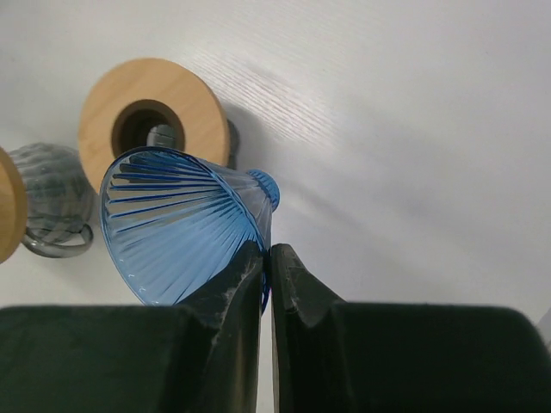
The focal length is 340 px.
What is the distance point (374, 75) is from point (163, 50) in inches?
8.17

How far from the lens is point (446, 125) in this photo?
0.297 m

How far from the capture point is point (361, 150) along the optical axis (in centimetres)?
31.3

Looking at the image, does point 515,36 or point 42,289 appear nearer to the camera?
point 515,36

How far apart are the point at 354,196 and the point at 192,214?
0.180 m

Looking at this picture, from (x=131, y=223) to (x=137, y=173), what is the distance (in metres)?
0.030

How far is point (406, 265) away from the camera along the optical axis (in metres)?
0.319

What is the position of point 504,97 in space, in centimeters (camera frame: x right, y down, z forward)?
(19.8, -9.1, 28.6)

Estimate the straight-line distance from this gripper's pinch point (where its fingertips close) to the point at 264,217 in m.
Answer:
0.014

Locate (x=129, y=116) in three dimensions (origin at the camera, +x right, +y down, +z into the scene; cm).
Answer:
(-10.7, -6.5, 25.0)

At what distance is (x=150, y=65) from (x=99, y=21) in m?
0.162

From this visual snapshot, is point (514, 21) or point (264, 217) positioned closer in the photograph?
point (264, 217)

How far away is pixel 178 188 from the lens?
0.179 metres

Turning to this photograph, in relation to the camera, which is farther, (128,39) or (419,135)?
(128,39)

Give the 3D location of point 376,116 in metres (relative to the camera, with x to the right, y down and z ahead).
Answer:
(0.094, -0.079, 0.307)

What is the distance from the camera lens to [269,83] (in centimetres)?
32.0

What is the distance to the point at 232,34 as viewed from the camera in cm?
32.1

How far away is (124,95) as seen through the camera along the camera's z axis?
0.247 metres

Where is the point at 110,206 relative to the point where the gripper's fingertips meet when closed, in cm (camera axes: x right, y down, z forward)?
(-7.8, -1.8, 1.7)

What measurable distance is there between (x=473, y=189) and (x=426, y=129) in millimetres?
68

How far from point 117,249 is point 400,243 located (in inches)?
9.72

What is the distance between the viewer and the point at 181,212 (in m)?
0.185

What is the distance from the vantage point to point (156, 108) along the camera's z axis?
24.4 centimetres

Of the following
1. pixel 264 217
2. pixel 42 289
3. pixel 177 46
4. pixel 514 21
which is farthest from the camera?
pixel 42 289

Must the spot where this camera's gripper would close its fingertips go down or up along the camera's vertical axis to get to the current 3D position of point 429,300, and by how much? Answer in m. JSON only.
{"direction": "down", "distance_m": 0.073}

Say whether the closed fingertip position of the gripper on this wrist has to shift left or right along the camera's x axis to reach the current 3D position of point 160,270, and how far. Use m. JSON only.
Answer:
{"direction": "left", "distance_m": 0.058}

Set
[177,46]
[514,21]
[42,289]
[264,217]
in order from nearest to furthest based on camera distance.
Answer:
[264,217]
[514,21]
[177,46]
[42,289]
